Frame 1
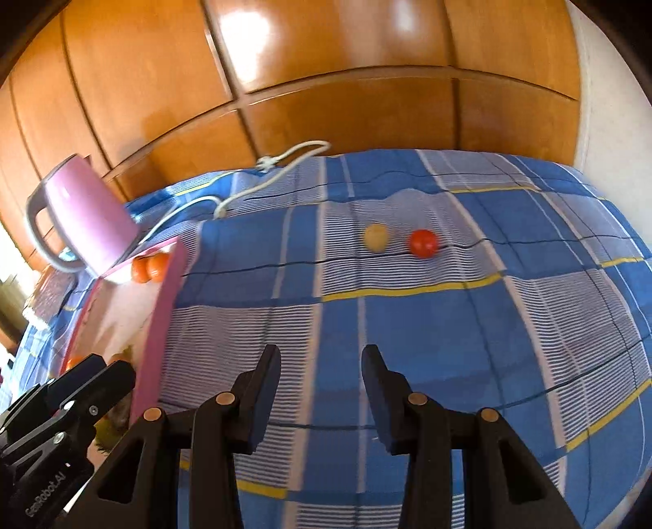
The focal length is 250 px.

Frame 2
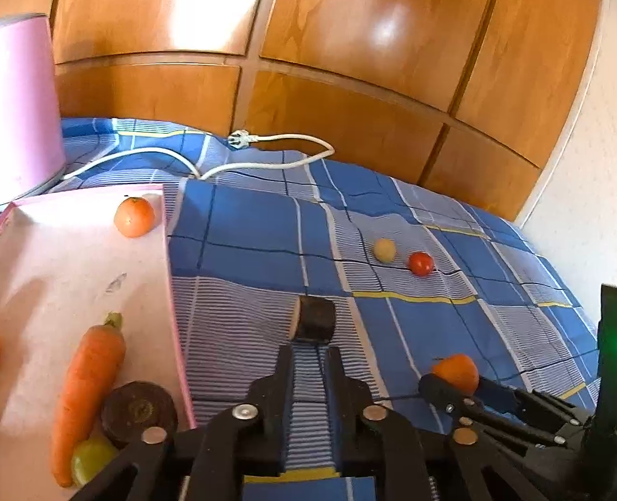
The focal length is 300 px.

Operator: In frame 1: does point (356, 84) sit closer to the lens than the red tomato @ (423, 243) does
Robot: Nope
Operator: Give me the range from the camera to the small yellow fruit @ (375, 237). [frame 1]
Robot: Roughly 0.232 meters
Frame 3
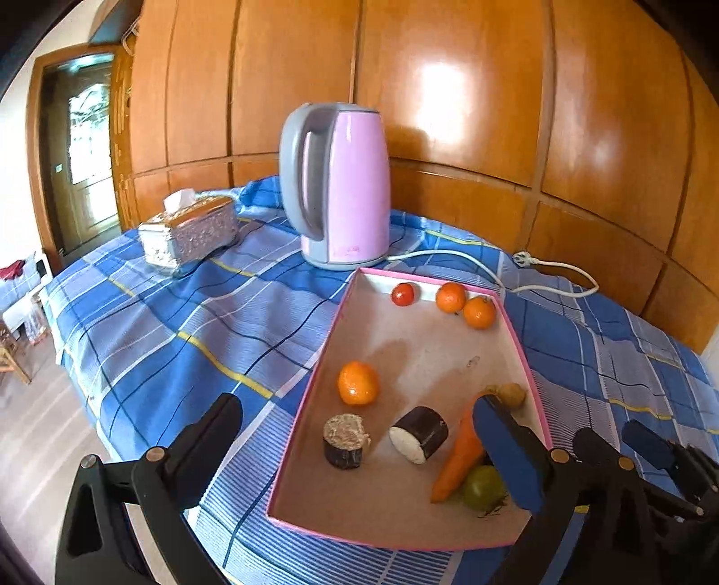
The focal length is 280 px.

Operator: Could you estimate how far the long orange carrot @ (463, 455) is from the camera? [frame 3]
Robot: Roughly 0.158 meters
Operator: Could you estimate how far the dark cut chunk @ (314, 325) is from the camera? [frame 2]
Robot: Roughly 0.186 meters
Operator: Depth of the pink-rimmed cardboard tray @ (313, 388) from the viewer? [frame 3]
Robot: Roughly 0.204 meters
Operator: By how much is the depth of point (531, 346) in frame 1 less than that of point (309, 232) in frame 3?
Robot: 0.222 meters
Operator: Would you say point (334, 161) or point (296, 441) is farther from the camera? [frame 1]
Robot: Point (334, 161)
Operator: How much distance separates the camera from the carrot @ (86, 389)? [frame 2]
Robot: Roughly 0.106 meters
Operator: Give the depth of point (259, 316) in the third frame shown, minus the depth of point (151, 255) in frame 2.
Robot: 0.080 meters
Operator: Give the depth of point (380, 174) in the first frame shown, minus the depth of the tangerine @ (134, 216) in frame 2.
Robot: 0.106 meters
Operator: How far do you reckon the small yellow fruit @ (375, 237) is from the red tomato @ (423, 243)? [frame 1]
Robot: Roughly 0.046 meters
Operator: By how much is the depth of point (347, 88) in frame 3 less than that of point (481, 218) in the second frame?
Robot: 0.110 meters
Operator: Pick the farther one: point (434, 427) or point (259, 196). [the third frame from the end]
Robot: Point (259, 196)
